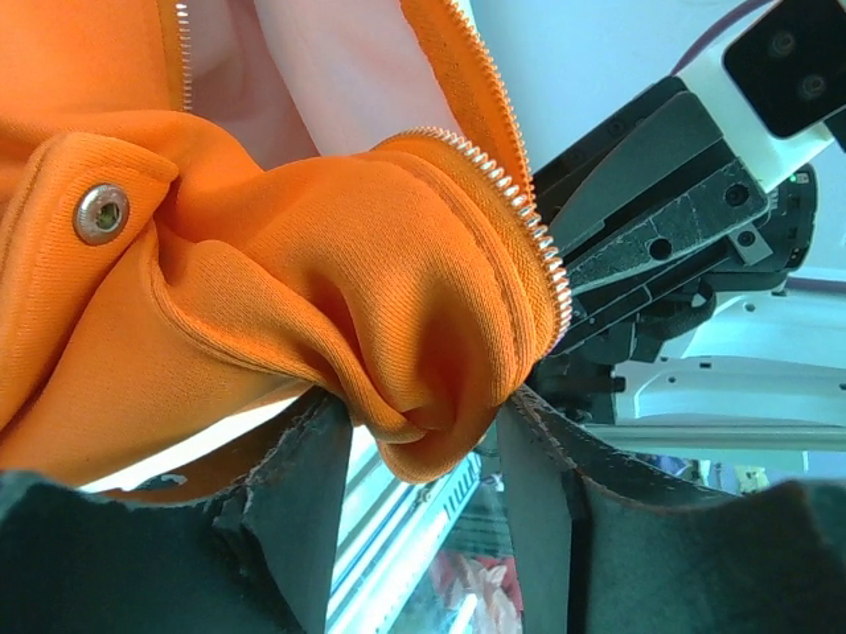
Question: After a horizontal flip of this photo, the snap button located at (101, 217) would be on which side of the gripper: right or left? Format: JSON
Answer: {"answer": "right"}

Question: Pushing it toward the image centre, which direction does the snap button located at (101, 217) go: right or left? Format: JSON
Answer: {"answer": "right"}

